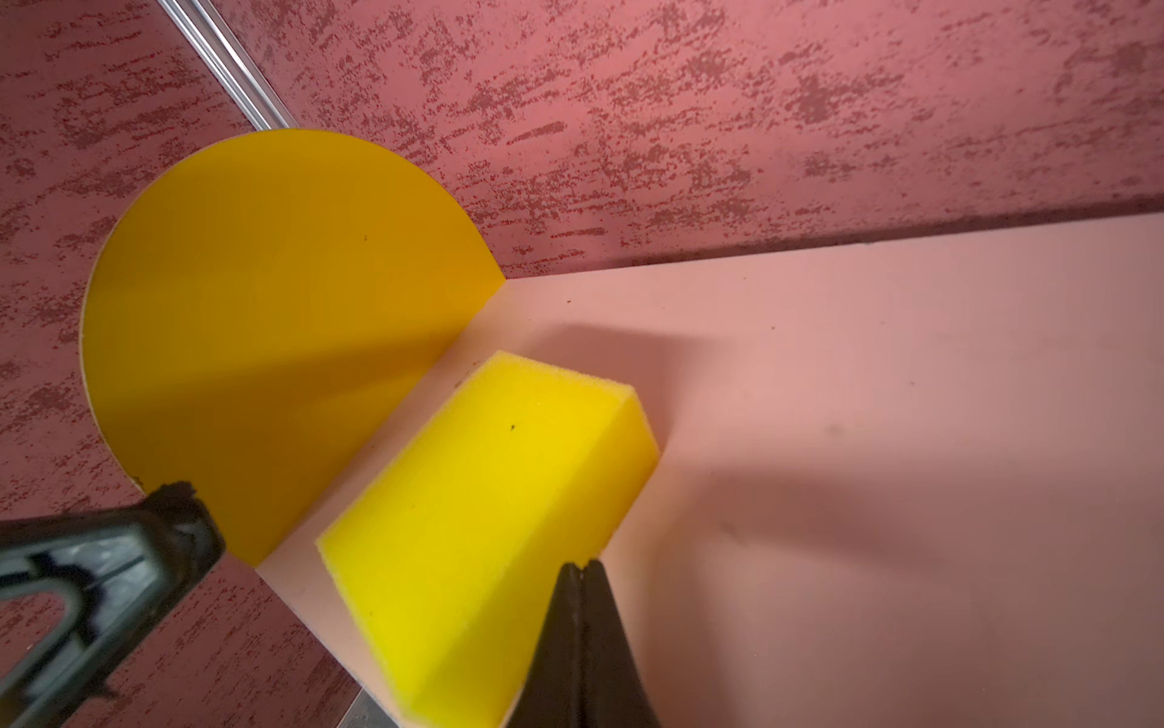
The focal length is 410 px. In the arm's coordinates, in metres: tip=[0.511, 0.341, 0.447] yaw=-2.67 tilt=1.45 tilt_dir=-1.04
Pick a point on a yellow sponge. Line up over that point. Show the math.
Yellow sponge: pixel (485, 498)
Where the gripper would land: (599, 622)
Gap right in the picture ≈ -0.020 m
Gap up in the picture ≈ 0.021 m
Picture right, in the arm's axes = (cos(yaw), sin(yaw)) = (cos(-2.67), sin(-2.67)) = (-0.891, -0.454)
Picture up, in the arm's axes = (-sin(yaw), cos(yaw)) = (0.454, -0.891)
Move = gap right × picture right + gap up × picture up = -0.020 × (-0.891, -0.454) + 0.021 × (0.454, -0.891) = (0.027, -0.010) m
New position = tip + move = (0.511, 0.341) + (0.027, -0.010) = (0.538, 0.331) m
Length of the move = √(0.027² + (-0.010)²) = 0.029 m
Lined up already (within 0.02 m)? 0.029 ≥ 0.02, so no
